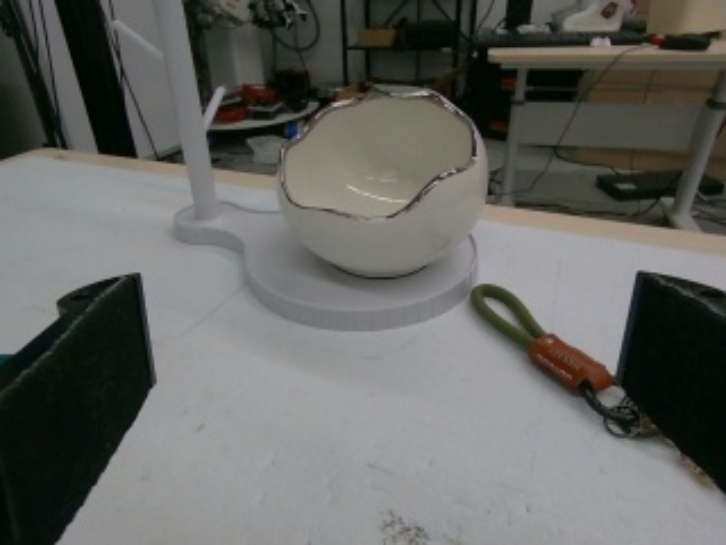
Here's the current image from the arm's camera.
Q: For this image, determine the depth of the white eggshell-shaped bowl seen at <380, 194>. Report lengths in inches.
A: 14.3
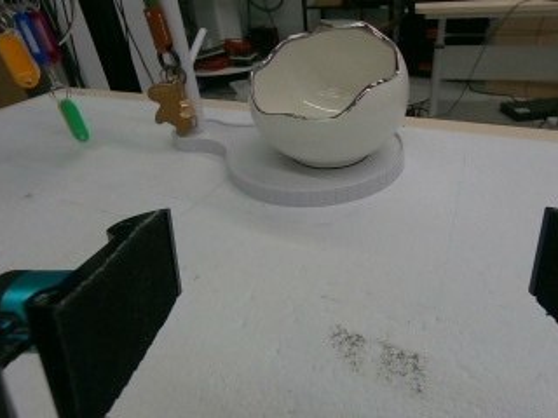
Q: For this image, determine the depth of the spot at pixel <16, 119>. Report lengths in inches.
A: 22.2
